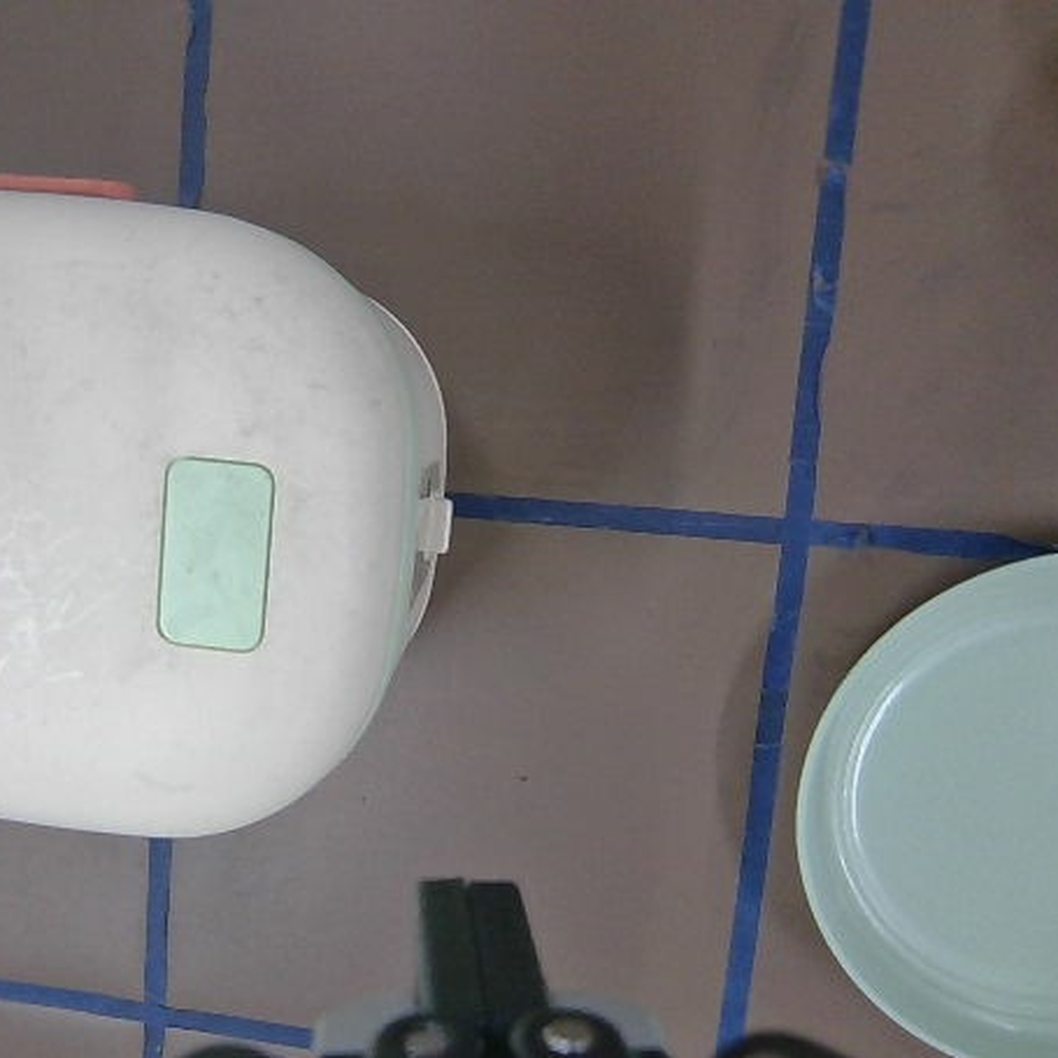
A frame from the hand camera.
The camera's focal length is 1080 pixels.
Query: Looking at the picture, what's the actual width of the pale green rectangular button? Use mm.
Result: 25 mm
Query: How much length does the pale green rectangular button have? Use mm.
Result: 44 mm
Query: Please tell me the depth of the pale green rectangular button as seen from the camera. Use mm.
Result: 250 mm
